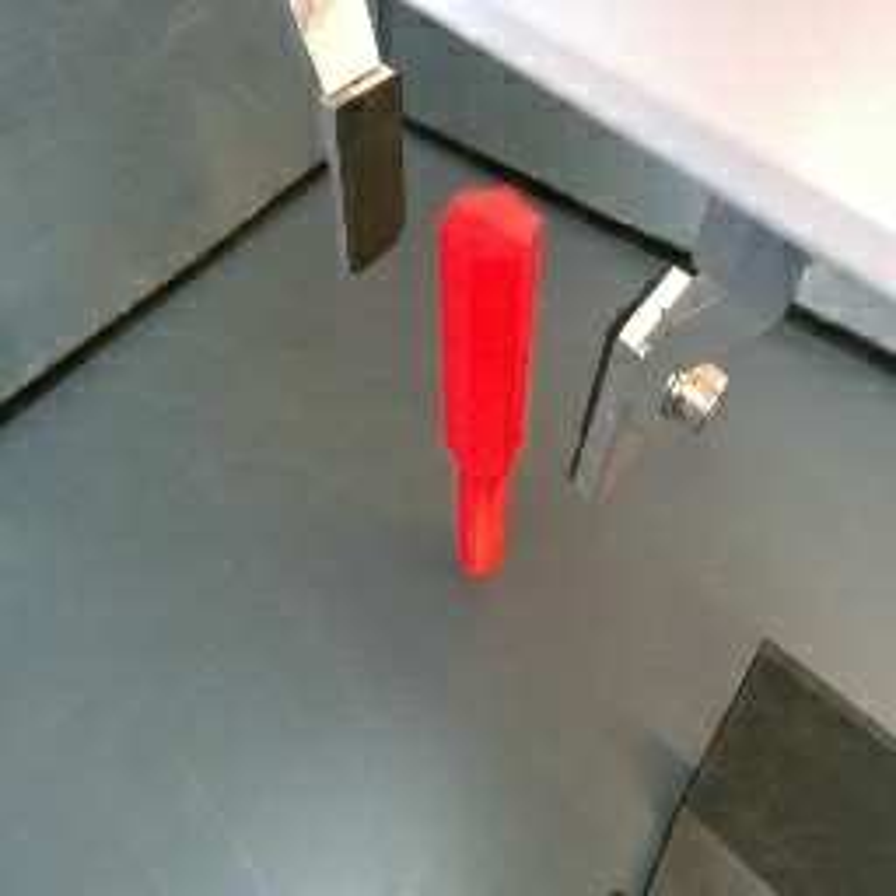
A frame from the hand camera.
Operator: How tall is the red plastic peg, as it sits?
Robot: 100mm
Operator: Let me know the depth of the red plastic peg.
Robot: 115mm
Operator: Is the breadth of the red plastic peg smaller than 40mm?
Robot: yes
